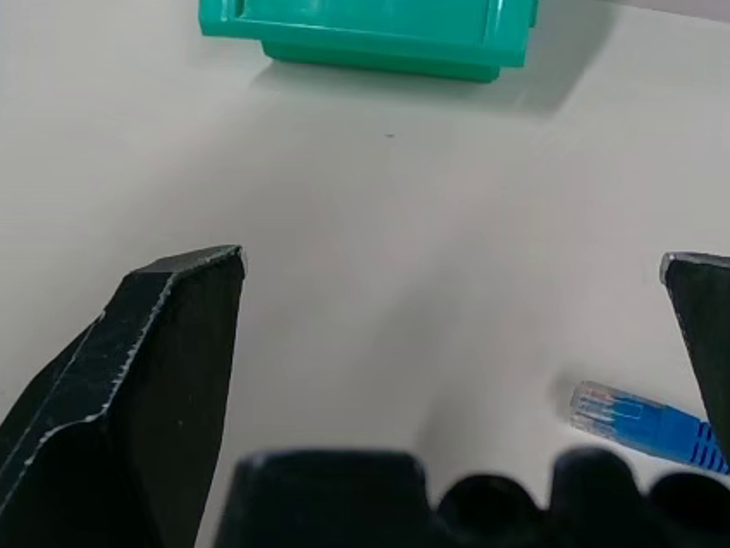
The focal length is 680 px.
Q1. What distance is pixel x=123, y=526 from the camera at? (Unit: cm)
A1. 6.4 centimetres, roughly.

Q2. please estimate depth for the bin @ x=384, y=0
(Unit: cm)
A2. Depth: 21.6 centimetres.

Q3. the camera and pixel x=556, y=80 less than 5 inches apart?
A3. No.

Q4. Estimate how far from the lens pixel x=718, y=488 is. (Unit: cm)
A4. Roughly 5.2 centimetres from the viewpoint.

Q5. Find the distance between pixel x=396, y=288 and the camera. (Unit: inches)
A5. Looks like 7.4 inches.

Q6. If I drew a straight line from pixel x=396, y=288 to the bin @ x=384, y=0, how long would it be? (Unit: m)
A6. It comes to 0.096 metres.

